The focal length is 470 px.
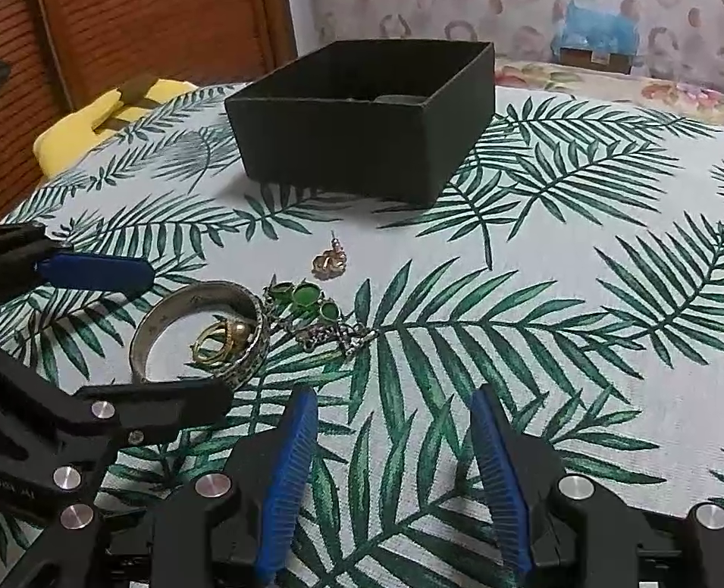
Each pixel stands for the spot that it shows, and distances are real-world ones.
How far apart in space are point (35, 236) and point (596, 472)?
0.831 feet

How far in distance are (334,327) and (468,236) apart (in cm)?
7.8

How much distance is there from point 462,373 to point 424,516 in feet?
0.176

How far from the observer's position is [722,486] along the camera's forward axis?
10.4 cm

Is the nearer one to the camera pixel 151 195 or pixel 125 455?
pixel 125 455

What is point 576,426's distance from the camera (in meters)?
0.134

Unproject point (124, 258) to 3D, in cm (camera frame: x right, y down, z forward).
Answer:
(-11.7, -1.7, 20.8)

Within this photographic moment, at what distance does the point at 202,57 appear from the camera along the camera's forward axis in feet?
3.601

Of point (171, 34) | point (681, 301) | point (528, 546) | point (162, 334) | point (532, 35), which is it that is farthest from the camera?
point (532, 35)

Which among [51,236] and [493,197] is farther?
[51,236]

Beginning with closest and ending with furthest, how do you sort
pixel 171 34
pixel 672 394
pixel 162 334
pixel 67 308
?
pixel 672 394 → pixel 162 334 → pixel 67 308 → pixel 171 34

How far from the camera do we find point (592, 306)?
0.556 feet

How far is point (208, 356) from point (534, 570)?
0.495 feet

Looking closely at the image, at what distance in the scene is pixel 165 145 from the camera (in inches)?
14.61

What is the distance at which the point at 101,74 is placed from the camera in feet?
2.723

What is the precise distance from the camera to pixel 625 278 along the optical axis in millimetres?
177

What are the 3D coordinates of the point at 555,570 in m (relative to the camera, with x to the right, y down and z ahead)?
(0.031, 0.046, 0.062)

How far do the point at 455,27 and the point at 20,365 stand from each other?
2.231m

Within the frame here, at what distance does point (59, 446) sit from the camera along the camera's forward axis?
99 mm

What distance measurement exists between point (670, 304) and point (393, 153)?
0.146 m

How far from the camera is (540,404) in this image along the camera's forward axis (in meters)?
0.143

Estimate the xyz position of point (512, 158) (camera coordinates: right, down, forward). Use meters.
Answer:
(0.089, -0.081, 0.262)

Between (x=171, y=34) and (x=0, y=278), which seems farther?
(x=171, y=34)
